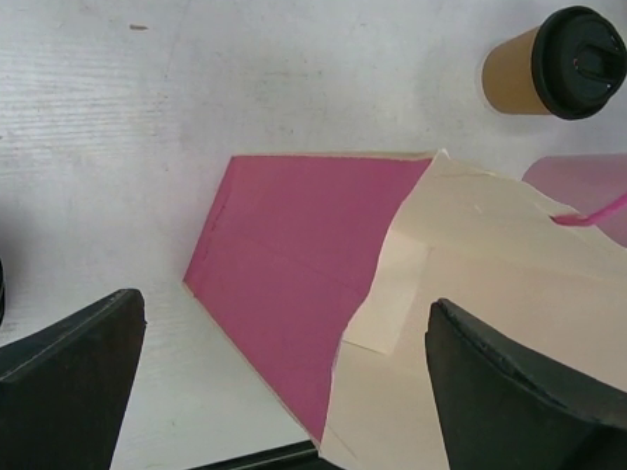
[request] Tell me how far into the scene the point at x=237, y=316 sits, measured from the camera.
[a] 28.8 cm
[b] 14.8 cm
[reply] a
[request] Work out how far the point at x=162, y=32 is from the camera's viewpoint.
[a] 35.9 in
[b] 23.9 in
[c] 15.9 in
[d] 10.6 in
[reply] c
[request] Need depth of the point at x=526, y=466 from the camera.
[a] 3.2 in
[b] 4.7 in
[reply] a
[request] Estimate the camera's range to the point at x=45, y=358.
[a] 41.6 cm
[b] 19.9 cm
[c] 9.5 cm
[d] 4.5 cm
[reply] c
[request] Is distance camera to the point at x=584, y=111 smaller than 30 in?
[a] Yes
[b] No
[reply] a
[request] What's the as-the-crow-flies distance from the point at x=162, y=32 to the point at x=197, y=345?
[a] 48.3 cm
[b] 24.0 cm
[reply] b
